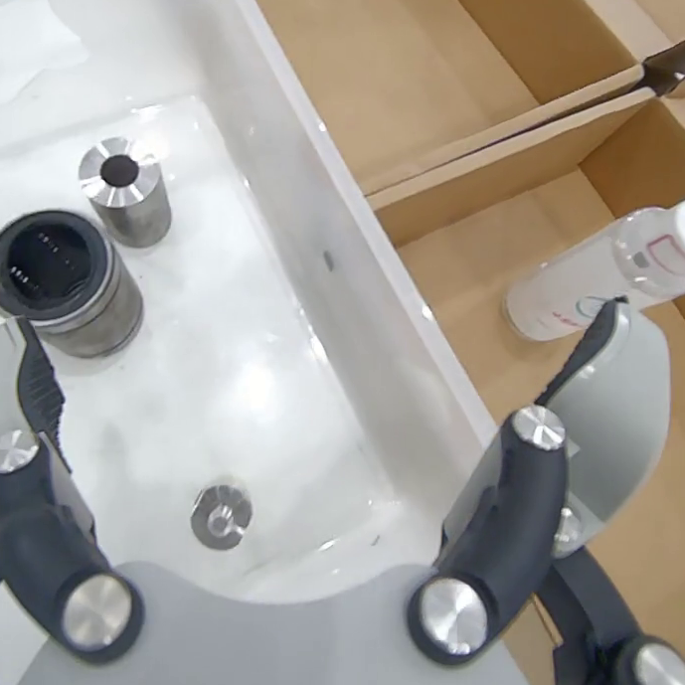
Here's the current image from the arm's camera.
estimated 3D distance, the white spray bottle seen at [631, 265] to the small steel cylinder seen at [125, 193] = 218 millimeters
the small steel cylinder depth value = 217 millimeters
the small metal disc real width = 22 millimeters
